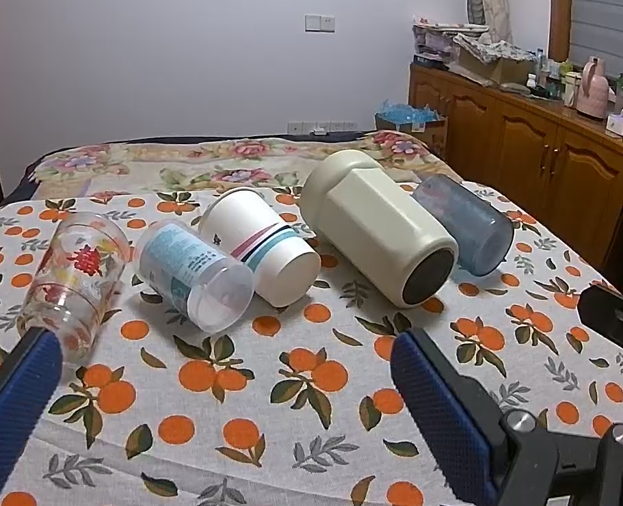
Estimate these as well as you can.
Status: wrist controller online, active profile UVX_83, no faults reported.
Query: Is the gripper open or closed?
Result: Open
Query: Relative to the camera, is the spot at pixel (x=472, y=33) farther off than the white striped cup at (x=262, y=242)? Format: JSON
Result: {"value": true}
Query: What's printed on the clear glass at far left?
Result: Red and yellow designs
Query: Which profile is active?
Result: The active profile is UVX_83.
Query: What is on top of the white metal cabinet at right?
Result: The cabinet is brown wood; various household items sit on it
